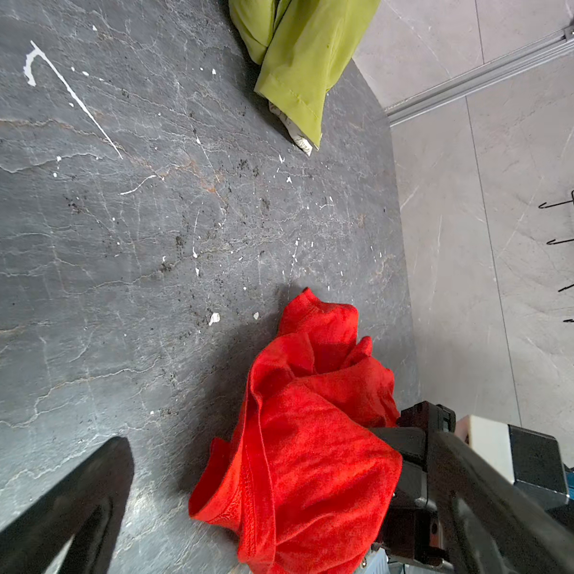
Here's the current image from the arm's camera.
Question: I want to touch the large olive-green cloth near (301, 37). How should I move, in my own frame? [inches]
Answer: right: 0.8, up: 5.4, forward: 11.3

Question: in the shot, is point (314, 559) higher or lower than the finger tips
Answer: lower

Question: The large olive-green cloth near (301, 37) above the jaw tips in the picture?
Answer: yes

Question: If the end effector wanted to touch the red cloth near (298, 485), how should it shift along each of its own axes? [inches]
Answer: right: 0.4, down: 4.9, forward: 2.7

